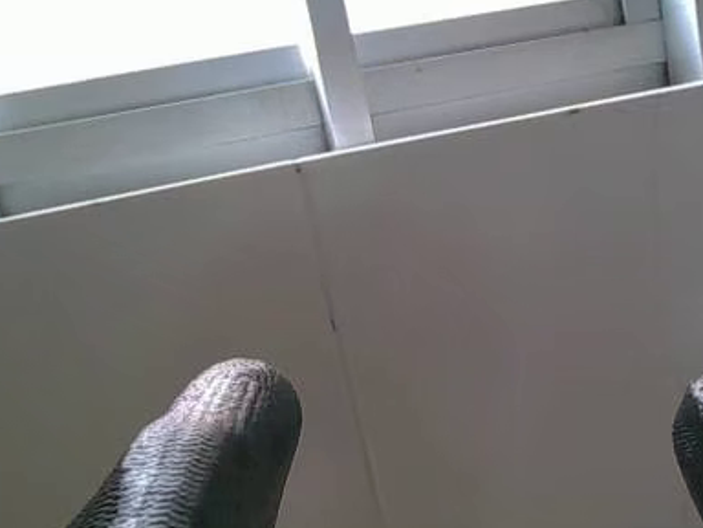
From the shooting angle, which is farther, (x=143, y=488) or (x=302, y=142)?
(x=302, y=142)

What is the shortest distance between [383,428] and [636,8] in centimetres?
26.3

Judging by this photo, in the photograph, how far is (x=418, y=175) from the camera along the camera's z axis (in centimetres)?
29.6

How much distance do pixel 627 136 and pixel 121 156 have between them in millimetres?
228

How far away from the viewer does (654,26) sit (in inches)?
15.45

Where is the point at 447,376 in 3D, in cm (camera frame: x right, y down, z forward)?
(4.1, 4.8, 31.0)

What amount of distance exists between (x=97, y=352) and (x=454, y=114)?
0.673 feet

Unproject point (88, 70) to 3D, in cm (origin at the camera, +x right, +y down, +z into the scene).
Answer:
(-12.1, -8.9, 36.9)

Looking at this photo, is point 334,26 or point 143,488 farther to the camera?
point 334,26

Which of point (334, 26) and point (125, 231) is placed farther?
point (334, 26)

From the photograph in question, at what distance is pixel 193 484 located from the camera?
0.235 feet

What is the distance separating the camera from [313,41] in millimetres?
339

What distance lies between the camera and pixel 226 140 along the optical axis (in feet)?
1.20

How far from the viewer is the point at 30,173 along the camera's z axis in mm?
356

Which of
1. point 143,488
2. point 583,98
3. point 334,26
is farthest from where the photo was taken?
point 583,98

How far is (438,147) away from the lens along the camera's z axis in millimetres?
296

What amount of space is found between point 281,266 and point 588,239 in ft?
0.43

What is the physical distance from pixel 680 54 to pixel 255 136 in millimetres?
226

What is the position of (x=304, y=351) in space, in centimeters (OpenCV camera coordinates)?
(-1.8, 3.5, 29.9)

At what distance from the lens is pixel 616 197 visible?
31.0 cm

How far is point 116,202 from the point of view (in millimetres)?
281

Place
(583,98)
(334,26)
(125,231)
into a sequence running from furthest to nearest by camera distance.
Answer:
1. (583,98)
2. (334,26)
3. (125,231)

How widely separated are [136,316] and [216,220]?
0.05 meters
